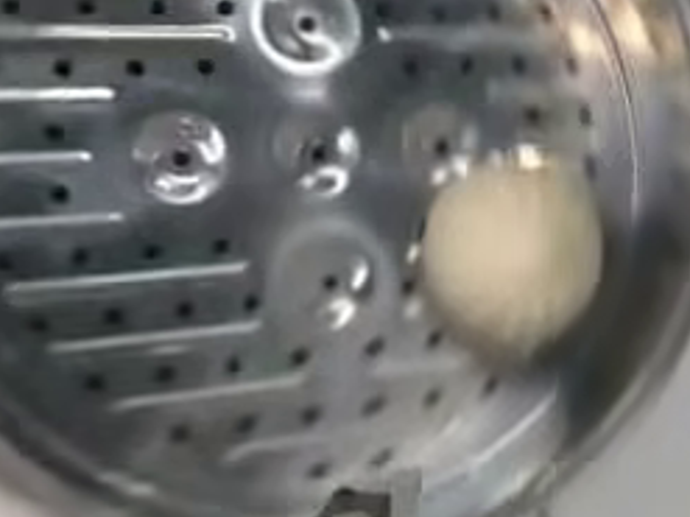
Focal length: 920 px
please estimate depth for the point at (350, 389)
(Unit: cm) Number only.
39.4
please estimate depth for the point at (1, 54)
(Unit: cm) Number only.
37.8
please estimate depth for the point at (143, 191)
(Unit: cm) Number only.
38.4
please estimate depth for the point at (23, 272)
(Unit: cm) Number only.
37.5
